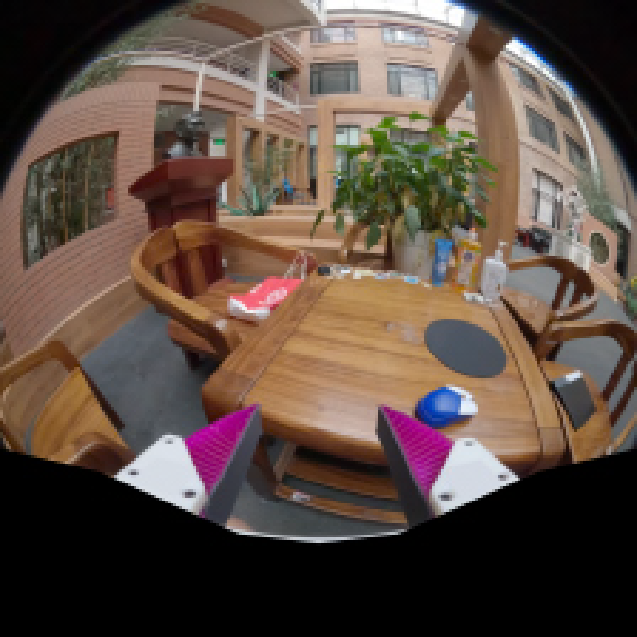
1. what's the gap in depth from the dark round mouse mat seen at (467,348) to point (462,194)
Report lengths in millimetres.
381 mm.
2. Find the difference in distance from the camera, point (209,137) versus the blue mouse seen at (442,408). Report lengths in millimetres.
5131 mm.
3. Distance between the bottle seen at (493,274) and the potted plant seen at (408,189) please
Report lengths in millimetres.
587 mm.
4. need distance the blue mouse seen at (442,408) to the wooden table seen at (356,356)
Report lengths in millimetres.
196 mm.
5. Do you think the bottle seen at (493,274) or the potted plant seen at (408,189) is closer to the camera?
The bottle.
6. How far does the wooden table seen at (356,356) lie from the point of view of this shot (millimetres)?
463 mm.
7. Tell me the distance from the viewpoint to point (237,342). Report lengths in millimetres.
604 mm.
